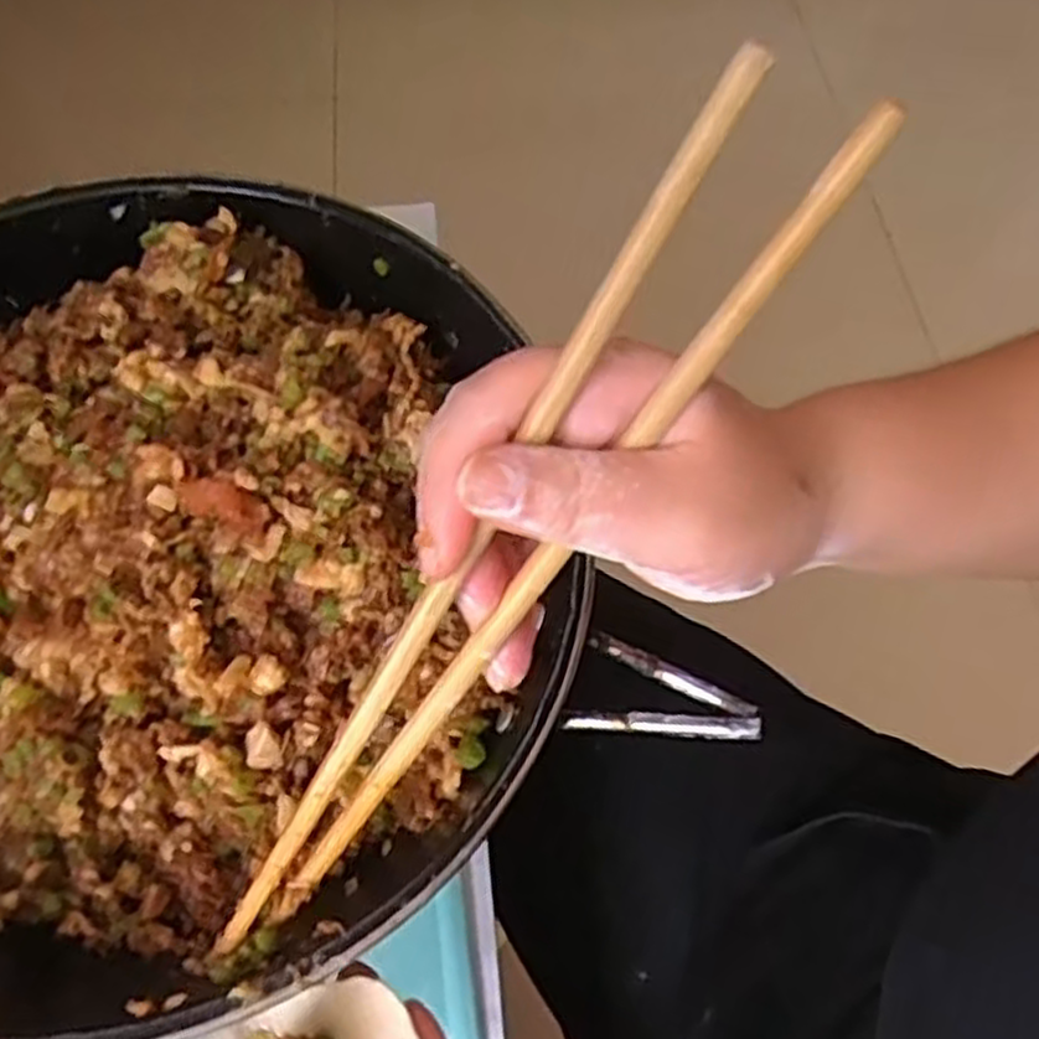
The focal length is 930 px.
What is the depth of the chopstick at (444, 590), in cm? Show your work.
Endpoints: (759, 45), (224, 950)
Real span ≈ 25.3 cm
Apparent span = √((759 − 224)² + (950 − 45)²) = 1051 px
Distance = focal length × real span ÷ apparent span = 930 × 25.3 ÷ 1051 = 22.4 cm
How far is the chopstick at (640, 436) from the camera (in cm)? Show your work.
Endpoints: (896, 103), (292, 891)
Real span ≈ 24.2 cm
Apparent span = √((896 − 292)² + (891 − 103)²) = 993 px
Distance = focal length × real span ÷ apparent span = 930 × 24.2 ÷ 993 = 22.7 cm
